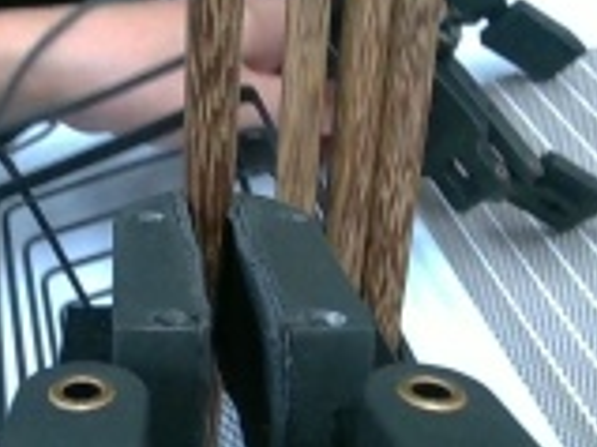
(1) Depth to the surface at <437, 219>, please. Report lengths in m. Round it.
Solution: The depth is 0.35 m.
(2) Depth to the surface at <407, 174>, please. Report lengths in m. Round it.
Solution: The depth is 0.13 m.
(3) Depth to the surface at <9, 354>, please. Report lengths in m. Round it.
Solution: The depth is 0.33 m.
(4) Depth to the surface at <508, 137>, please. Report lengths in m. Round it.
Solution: The depth is 0.30 m.
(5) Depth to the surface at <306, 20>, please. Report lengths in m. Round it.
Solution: The depth is 0.12 m.
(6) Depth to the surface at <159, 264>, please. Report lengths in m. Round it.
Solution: The depth is 0.09 m.
